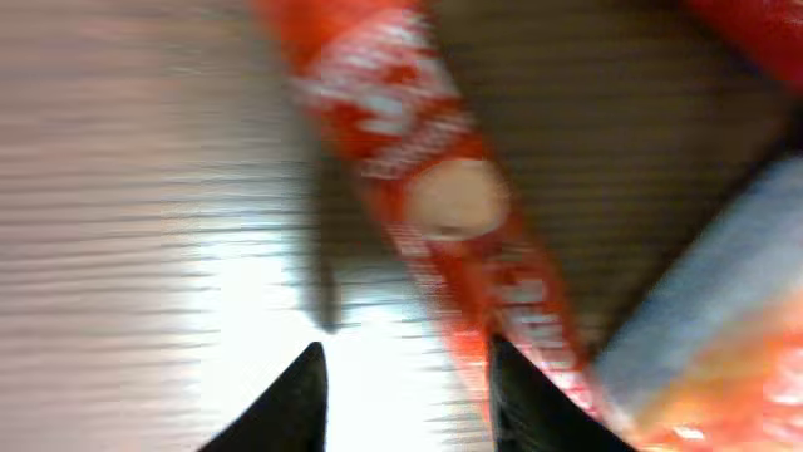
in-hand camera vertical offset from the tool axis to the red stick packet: 4.3 centimetres up
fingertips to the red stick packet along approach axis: 0.7 centimetres
